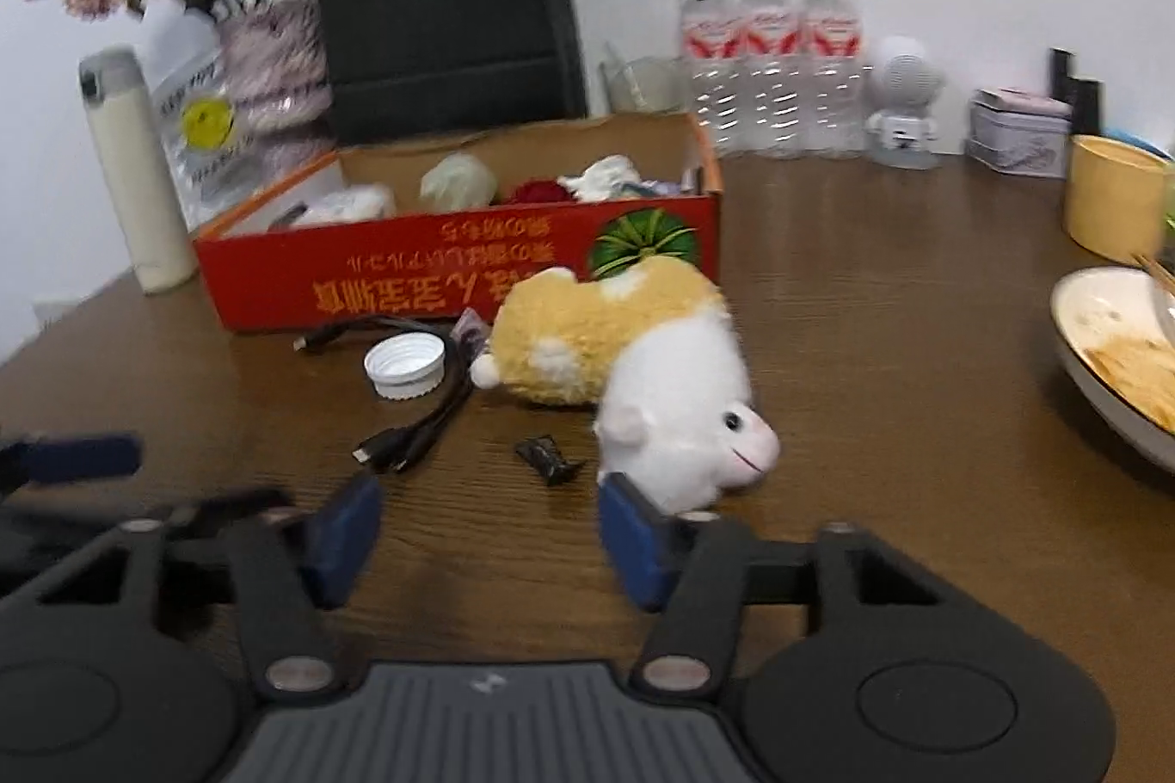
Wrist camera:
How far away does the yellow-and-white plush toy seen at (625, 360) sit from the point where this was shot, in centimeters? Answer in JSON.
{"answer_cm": 23.5}
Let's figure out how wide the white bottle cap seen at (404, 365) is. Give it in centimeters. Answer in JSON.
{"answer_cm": 3.9}
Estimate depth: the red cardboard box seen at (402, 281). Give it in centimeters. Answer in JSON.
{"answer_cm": 36.0}
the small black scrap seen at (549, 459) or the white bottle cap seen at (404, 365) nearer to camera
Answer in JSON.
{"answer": "small black scrap"}
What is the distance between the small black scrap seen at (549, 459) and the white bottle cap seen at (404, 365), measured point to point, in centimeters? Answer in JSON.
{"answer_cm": 9.9}
